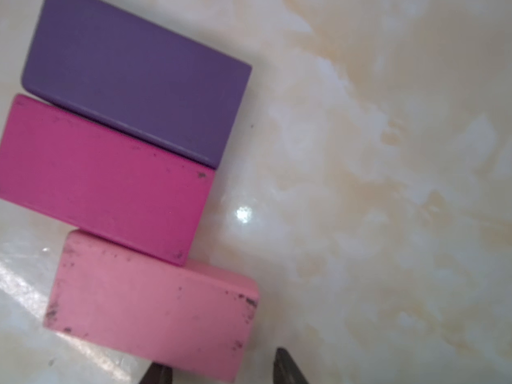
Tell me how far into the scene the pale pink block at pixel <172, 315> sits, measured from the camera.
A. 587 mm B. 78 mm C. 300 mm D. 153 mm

B

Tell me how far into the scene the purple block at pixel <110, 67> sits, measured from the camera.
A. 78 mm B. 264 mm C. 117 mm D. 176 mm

A

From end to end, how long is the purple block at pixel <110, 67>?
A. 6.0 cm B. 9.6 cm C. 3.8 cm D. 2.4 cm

A

